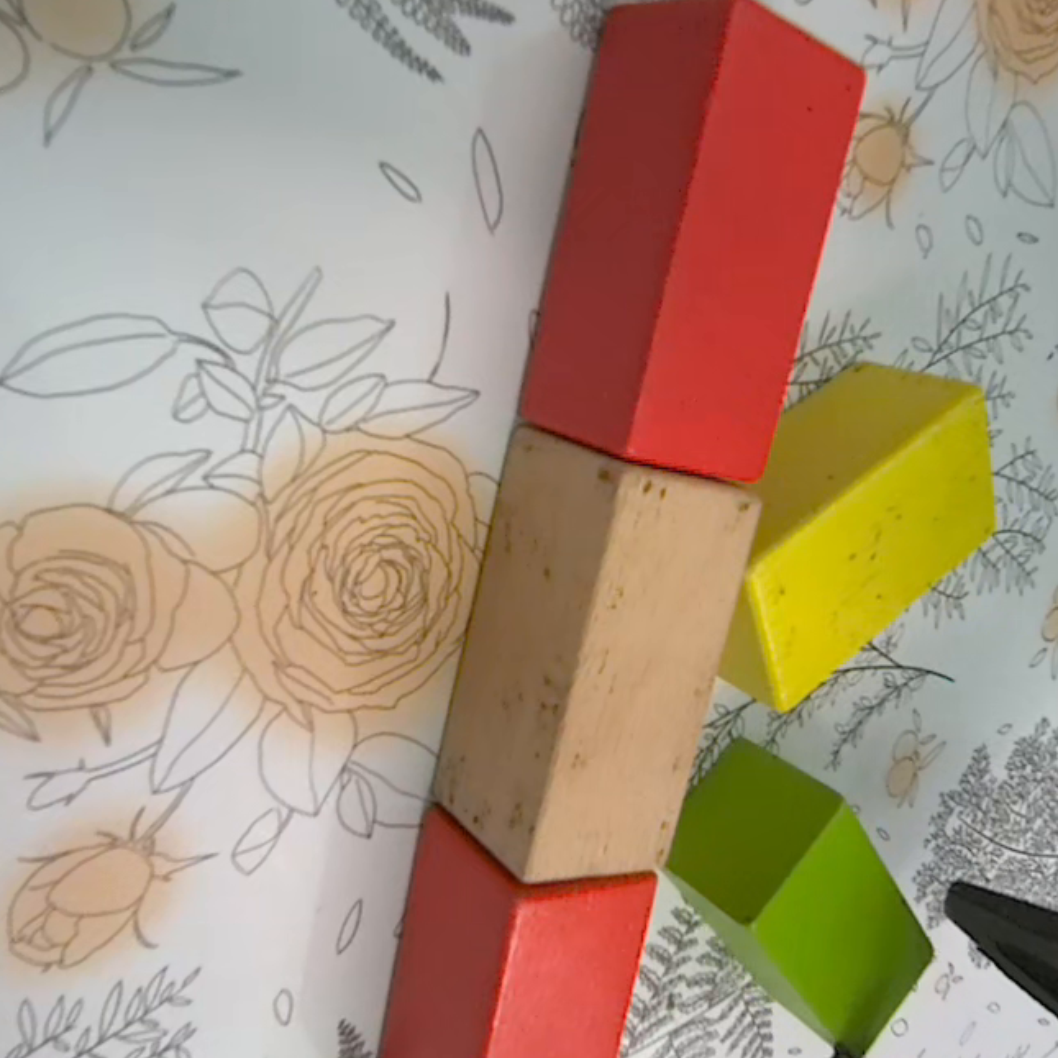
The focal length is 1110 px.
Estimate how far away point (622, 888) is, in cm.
17.5
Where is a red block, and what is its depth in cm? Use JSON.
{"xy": [722, 107], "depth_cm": 14.5}
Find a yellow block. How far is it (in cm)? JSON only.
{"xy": [875, 489], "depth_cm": 18.4}
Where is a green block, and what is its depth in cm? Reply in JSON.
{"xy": [776, 865], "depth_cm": 20.5}
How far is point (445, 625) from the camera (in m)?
0.176
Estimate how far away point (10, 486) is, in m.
0.133
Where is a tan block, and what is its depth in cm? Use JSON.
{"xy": [612, 543], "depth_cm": 15.4}
